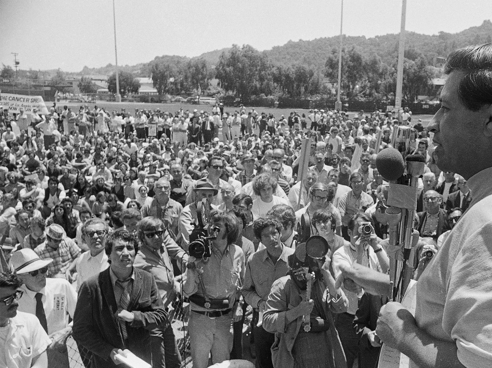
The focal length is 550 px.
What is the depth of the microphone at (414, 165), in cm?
159.5
